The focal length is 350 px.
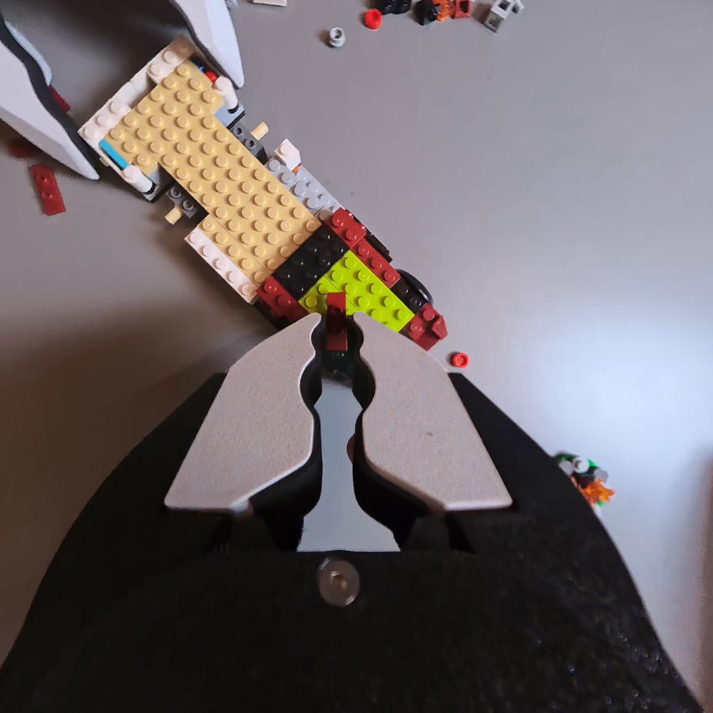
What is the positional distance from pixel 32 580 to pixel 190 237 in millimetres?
186

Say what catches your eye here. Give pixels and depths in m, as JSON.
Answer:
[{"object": "lime green plates", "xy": [366, 288], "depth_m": 0.148}, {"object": "small dark red plate", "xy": [336, 324], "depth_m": 0.144}, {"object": "red round stud", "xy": [459, 359], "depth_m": 0.178}]

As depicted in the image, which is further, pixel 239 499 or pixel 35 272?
pixel 35 272

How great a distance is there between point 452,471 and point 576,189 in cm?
17.8

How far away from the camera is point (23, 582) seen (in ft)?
0.551

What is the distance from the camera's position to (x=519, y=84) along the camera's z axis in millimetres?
173

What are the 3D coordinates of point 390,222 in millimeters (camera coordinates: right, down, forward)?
(17, -69, 173)

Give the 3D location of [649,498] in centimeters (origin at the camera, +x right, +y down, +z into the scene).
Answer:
(14.8, 7.1, 19.0)

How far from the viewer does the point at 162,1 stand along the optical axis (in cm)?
15.7

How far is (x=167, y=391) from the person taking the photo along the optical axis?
0.169m

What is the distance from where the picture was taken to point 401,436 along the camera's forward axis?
7.8cm

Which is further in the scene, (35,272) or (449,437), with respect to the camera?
(35,272)

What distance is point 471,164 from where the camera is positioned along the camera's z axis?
174 mm

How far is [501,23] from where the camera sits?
17.0 cm

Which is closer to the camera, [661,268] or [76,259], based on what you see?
[76,259]

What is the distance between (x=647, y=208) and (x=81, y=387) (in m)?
0.299

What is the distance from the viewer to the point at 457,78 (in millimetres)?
171

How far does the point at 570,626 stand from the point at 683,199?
0.225m
